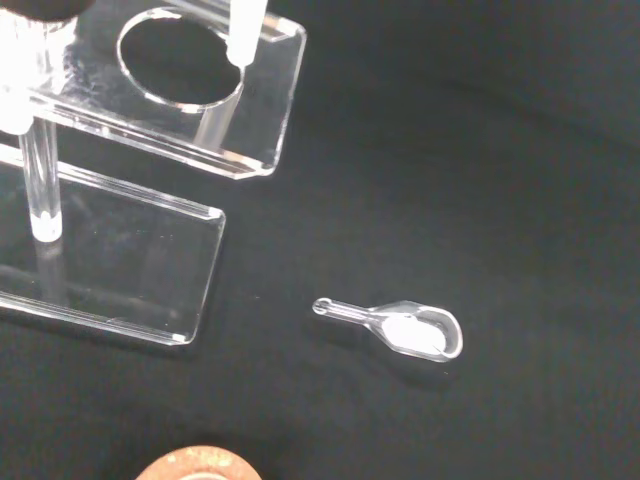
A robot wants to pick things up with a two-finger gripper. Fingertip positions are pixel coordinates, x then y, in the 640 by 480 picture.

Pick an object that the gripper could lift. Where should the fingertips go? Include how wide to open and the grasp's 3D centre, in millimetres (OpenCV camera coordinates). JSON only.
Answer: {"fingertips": [[405, 359], [415, 295]], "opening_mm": 48, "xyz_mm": [61, 60, 427]}

